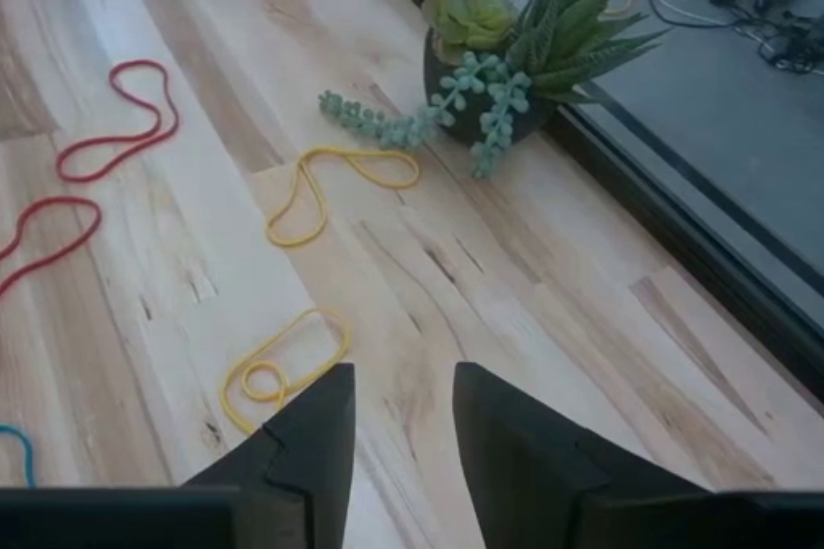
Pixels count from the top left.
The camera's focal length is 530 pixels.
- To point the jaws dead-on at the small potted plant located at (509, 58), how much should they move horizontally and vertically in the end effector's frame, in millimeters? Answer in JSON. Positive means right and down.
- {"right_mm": 79, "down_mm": -77}
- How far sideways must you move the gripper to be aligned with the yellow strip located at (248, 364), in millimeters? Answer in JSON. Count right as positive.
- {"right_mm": -65}
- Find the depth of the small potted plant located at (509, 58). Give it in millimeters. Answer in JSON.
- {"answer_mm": 308}
